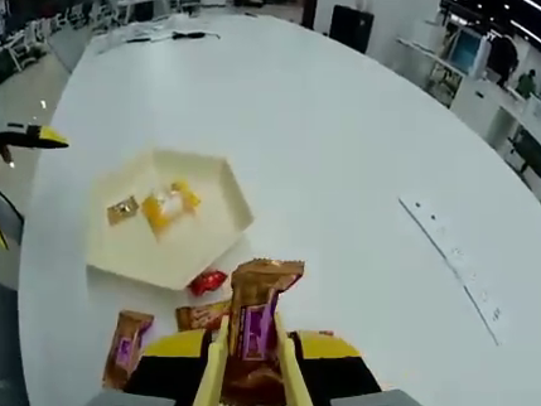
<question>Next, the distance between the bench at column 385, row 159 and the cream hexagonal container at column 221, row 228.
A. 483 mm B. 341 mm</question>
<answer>B. 341 mm</answer>
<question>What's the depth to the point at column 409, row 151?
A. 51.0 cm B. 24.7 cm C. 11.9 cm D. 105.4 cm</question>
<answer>A. 51.0 cm</answer>
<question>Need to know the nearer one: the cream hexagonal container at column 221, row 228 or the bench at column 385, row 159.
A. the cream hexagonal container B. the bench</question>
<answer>A. the cream hexagonal container</answer>
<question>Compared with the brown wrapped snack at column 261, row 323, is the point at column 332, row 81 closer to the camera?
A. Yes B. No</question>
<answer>B. No</answer>
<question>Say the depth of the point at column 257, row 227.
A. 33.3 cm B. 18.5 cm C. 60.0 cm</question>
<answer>A. 33.3 cm</answer>
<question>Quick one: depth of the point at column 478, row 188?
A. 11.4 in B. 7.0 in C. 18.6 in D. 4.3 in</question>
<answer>C. 18.6 in</answer>
